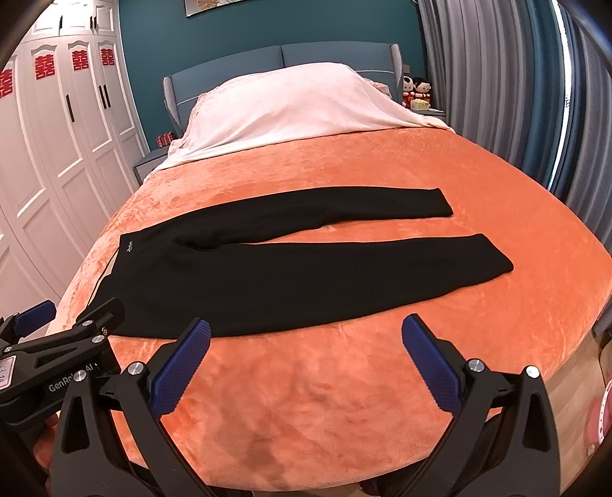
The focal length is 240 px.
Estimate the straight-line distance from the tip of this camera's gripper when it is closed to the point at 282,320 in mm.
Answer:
197

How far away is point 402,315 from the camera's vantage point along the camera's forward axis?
29.7 cm

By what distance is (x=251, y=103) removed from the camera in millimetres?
1006

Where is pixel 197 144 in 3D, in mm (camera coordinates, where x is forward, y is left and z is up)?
(1109, 592, 571)

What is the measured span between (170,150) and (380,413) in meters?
1.67

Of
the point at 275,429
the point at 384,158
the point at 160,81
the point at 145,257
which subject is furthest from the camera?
the point at 160,81

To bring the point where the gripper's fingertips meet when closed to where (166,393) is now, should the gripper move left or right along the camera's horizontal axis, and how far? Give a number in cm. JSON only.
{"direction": "left", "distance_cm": 5.3}

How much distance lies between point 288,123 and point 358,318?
999 mm

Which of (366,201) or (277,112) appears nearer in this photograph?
(366,201)

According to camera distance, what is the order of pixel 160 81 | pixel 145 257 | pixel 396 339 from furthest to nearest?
1. pixel 160 81
2. pixel 145 257
3. pixel 396 339

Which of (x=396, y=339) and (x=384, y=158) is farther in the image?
(x=384, y=158)

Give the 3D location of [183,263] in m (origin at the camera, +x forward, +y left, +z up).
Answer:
(0.413, 0.237, -0.030)

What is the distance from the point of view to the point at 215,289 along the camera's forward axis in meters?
0.36

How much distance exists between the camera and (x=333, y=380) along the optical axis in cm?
24.4

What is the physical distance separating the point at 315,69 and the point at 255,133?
500mm

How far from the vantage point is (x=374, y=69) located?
1395 millimetres

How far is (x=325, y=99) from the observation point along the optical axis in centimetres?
97.3

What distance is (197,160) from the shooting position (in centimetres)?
103.4

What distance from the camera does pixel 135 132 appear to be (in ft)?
4.89

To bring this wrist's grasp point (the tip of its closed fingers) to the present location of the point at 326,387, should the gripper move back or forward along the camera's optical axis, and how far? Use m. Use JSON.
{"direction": "forward", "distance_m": 0.108}

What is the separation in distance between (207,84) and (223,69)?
16.6 centimetres

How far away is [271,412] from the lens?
21.7 cm

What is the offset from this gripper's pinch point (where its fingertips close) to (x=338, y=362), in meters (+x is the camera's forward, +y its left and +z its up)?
(0.132, -0.041, -0.104)

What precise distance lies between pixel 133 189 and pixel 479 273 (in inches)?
84.83

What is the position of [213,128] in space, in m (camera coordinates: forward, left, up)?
(1.074, 0.492, 0.645)

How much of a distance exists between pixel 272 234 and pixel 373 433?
384mm

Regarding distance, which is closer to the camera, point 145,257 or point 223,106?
point 145,257
